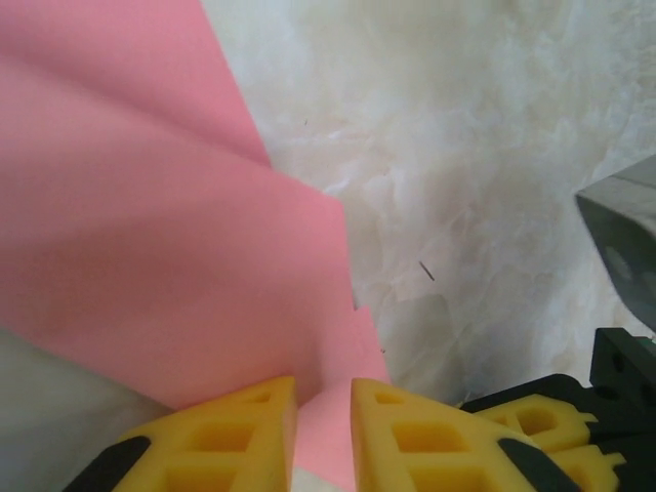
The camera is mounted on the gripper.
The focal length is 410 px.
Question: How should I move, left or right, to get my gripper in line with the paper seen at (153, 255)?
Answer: left

